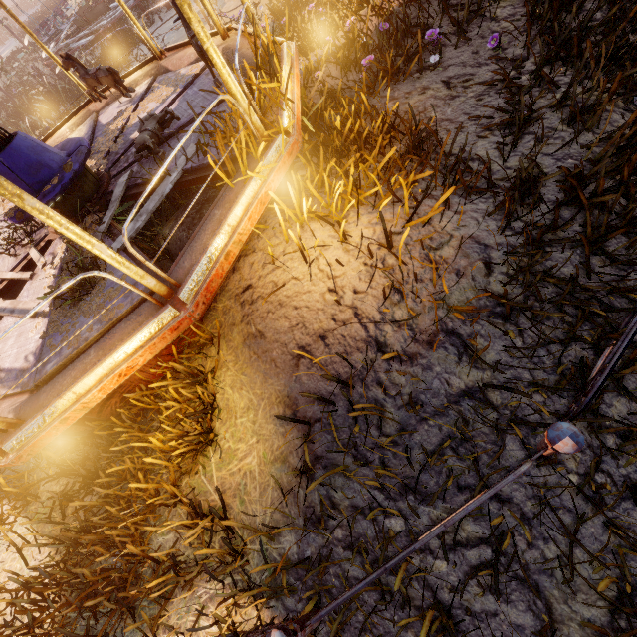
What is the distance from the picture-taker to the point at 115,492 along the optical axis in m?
3.13

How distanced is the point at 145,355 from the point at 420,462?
7.83 feet

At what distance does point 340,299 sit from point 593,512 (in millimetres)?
2283

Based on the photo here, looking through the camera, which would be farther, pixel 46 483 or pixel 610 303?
pixel 46 483

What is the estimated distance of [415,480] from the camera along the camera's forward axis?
7.68ft

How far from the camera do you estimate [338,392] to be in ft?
8.57

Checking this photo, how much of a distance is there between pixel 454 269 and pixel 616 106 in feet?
8.28

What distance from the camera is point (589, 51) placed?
3043 mm

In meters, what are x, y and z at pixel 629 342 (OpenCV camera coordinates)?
(1.71, 0.13, 1.75)

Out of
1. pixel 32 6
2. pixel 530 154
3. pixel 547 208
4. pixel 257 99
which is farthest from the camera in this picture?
pixel 32 6

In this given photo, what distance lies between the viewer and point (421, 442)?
2352 millimetres

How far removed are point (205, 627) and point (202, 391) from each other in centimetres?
187

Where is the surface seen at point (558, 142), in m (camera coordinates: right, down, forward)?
(2.25, -1.65, 2.98)

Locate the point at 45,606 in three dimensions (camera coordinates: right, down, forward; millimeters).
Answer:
(-2558, 2698, 2982)

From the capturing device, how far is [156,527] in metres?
3.06

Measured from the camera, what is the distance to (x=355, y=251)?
289 cm

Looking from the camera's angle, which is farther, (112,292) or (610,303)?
(112,292)

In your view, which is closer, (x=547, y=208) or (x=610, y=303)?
(x=610, y=303)

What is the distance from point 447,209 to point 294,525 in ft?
10.0

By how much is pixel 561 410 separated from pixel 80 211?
20.7 ft

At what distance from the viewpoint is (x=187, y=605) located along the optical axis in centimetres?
277

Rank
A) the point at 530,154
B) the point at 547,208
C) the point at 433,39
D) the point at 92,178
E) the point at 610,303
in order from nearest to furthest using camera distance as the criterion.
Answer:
the point at 610,303
the point at 547,208
the point at 530,154
the point at 433,39
the point at 92,178

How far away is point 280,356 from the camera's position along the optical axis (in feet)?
9.45
